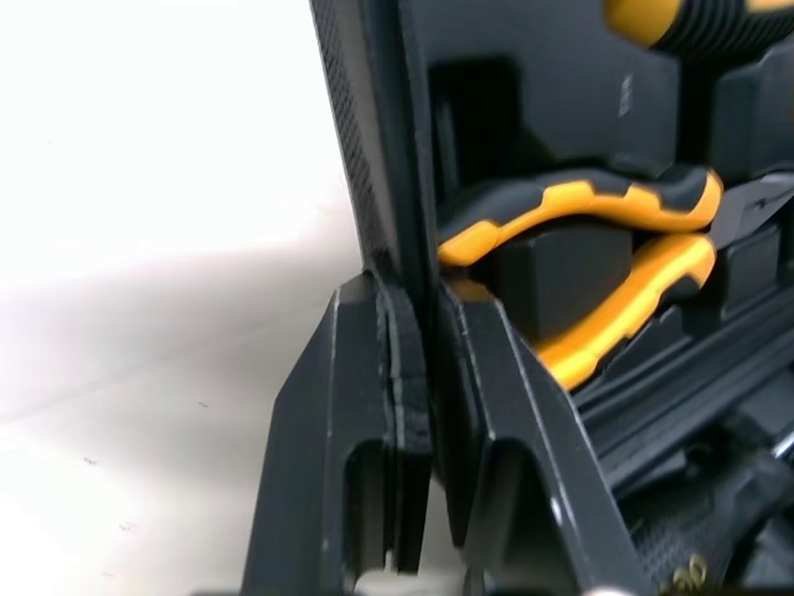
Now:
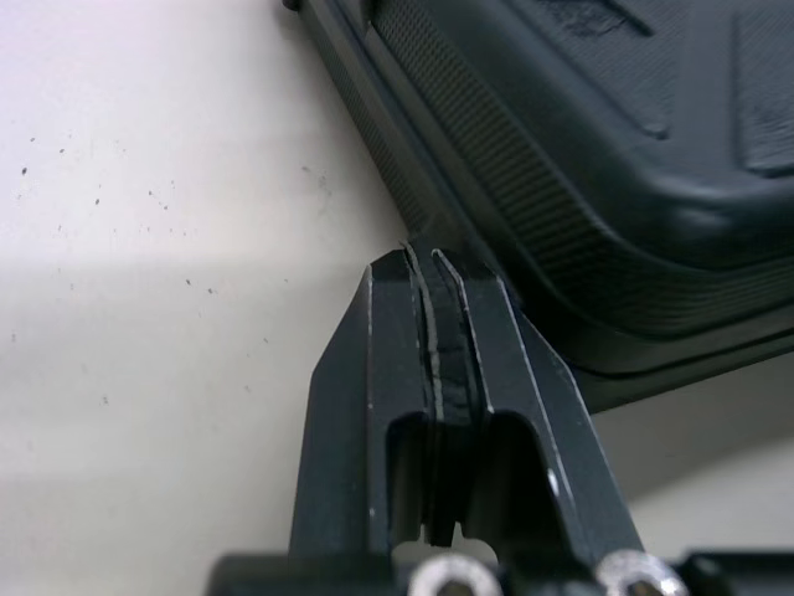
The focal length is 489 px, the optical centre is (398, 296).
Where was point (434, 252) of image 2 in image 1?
on the gripper
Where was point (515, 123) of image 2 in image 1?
moved
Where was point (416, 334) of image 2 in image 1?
on the gripper
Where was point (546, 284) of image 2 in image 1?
moved
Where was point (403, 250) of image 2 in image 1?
on the gripper
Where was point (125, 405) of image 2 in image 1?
out of view
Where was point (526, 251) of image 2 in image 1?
moved
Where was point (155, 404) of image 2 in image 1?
out of view
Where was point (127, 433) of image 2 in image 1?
out of view
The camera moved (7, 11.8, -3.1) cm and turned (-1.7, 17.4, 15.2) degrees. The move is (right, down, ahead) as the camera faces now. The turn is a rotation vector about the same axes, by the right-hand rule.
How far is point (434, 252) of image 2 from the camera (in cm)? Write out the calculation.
Match in image 1: it moves with the camera, so can't triangulate
Estimated depth ≈ 8.3 cm
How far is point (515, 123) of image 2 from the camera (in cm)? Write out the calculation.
Match in image 1: it moved, so can't triangulate
Estimated depth ≈ 7.8 cm
